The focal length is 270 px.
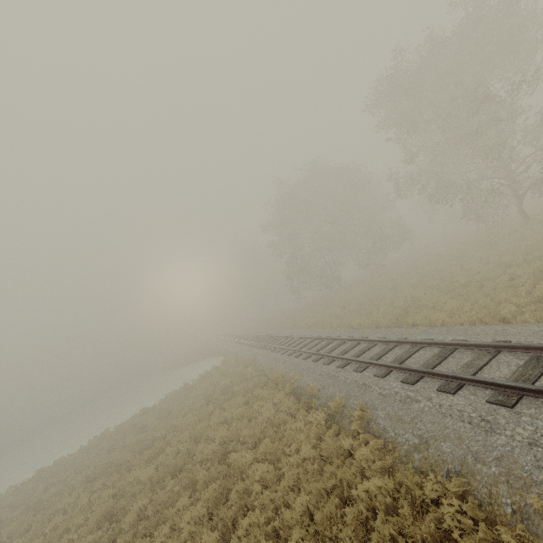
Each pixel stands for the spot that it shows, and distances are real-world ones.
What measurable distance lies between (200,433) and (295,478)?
7.06 metres

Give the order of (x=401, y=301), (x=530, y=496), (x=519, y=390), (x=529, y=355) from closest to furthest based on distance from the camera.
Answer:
(x=530, y=496), (x=519, y=390), (x=529, y=355), (x=401, y=301)

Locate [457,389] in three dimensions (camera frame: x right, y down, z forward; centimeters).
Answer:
(439, 279, 640)

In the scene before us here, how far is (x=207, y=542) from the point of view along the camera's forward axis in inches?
234

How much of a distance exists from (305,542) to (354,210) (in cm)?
3421

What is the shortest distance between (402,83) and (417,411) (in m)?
23.0

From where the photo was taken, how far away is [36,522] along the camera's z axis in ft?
40.2

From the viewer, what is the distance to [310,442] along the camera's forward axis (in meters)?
7.81

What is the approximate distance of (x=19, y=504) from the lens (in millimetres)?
15141

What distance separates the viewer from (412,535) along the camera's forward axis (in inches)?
175

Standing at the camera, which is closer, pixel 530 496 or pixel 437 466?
pixel 530 496

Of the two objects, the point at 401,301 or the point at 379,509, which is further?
the point at 401,301

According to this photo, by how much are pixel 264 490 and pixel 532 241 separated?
65.0ft

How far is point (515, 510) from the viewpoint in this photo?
3969 millimetres

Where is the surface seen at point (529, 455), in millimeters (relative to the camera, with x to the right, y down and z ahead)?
(4172, 2976, 4398)

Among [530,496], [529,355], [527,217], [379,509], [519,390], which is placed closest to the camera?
[530,496]

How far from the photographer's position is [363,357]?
1098 cm

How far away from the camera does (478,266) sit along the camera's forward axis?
675 inches

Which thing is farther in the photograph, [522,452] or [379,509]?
[379,509]
